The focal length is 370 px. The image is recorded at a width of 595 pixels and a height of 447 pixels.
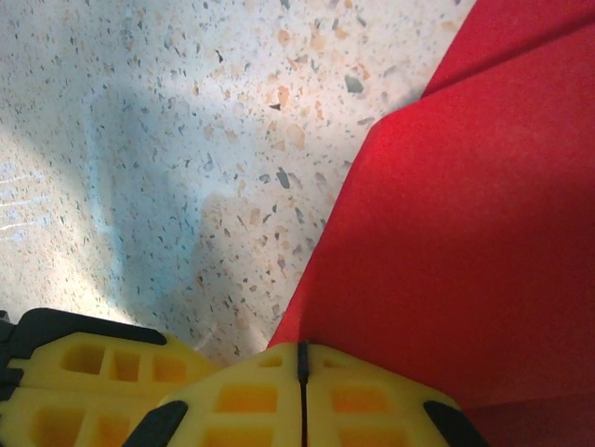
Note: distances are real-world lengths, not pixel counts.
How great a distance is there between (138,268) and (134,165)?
0.04 metres

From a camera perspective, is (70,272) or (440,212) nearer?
(440,212)

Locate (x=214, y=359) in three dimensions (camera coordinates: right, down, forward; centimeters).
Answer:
(-2.9, 4.6, 12.5)

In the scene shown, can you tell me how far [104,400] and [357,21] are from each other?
10.2 centimetres

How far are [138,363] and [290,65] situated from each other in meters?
0.09

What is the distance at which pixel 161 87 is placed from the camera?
0.348 feet

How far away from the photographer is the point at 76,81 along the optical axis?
0.14 m

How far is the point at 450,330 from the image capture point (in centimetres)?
6.5

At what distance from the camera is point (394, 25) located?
0.201 ft

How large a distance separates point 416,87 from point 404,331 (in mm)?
46

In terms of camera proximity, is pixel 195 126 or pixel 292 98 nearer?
pixel 292 98

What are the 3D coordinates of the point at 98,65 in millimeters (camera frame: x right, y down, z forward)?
(-70, -56, 126)

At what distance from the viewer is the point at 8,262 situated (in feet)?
0.95

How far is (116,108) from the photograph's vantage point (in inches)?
4.92

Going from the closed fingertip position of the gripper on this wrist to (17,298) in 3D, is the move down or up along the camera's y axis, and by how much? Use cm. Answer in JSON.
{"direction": "down", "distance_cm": 2.6}

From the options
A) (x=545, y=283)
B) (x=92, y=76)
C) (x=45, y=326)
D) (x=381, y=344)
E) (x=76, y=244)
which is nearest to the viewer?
(x=545, y=283)

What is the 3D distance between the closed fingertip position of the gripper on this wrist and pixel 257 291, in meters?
0.02

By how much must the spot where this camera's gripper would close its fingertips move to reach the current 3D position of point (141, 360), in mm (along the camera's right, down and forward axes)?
(-47, 4, 12)

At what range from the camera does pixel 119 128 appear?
0.13m

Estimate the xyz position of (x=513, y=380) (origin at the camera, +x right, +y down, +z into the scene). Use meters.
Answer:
(0.036, 0.026, 0.060)

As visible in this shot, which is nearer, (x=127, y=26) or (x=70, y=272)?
(x=127, y=26)

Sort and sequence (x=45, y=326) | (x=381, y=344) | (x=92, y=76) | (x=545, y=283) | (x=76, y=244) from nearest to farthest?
1. (x=545, y=283)
2. (x=381, y=344)
3. (x=45, y=326)
4. (x=92, y=76)
5. (x=76, y=244)

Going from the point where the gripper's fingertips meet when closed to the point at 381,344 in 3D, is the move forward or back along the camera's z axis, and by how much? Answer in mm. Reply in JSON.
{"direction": "back", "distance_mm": 17}

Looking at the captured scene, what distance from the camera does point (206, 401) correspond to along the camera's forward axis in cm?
6.3

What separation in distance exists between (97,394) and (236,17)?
0.10 meters

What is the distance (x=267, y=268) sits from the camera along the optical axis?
9.7 centimetres

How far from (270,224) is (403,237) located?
3.6cm
